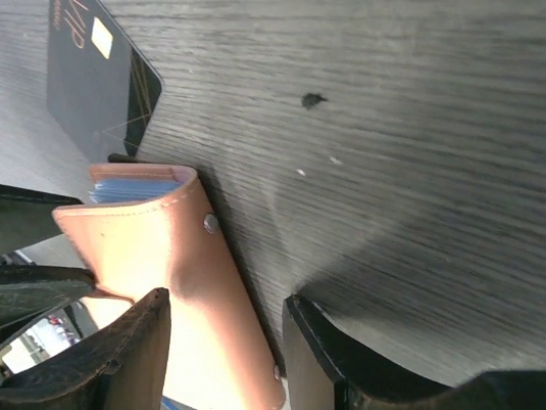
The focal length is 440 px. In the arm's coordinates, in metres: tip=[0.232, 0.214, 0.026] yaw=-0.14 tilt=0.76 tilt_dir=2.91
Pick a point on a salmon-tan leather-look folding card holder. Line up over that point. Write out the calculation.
Salmon-tan leather-look folding card holder: pixel (147, 237)
Where the gripper would land: (256, 272)
Offset right in the picture ≈ -0.028 m
Offset up in the picture ≈ 0.015 m
Picture right, in the arm's axes = (cos(yaw), sin(yaw)) = (cos(-0.14), sin(-0.14)) = (0.990, -0.140)
Picture up, in the arm's axes = (-sin(yaw), cos(yaw)) = (0.140, 0.990)
Move = offset right * picture right + offset up * picture up = -0.028 * (0.990, -0.140) + 0.015 * (0.140, 0.990) = (-0.026, 0.019) m
Target = tip + move = (0.232, 0.214) + (-0.026, 0.019) = (0.206, 0.233) m
Length of the move = sqrt((-0.026)^2 + 0.019^2) = 0.032 m
Already lined up (within 0.02 m)? 0.032 >= 0.02, so no
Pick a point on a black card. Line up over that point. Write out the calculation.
Black card: pixel (101, 79)
Where the gripper would land: (256, 272)
Offset right in the picture ≈ -0.072 m
Offset up in the picture ≈ 0.048 m
Picture right, in the arm's axes = (cos(yaw), sin(yaw)) = (cos(-0.14), sin(-0.14)) = (0.990, -0.140)
Picture up, in the arm's axes = (-sin(yaw), cos(yaw)) = (0.140, 0.990)
Move = offset right * picture right + offset up * picture up = -0.072 * (0.990, -0.140) + 0.048 * (0.140, 0.990) = (-0.065, 0.058) m
Target = tip + move = (0.232, 0.214) + (-0.065, 0.058) = (0.167, 0.272) m
Length of the move = sqrt((-0.065)^2 + 0.058^2) = 0.087 m
Already lined up (within 0.02 m)? 0.087 >= 0.02, so no
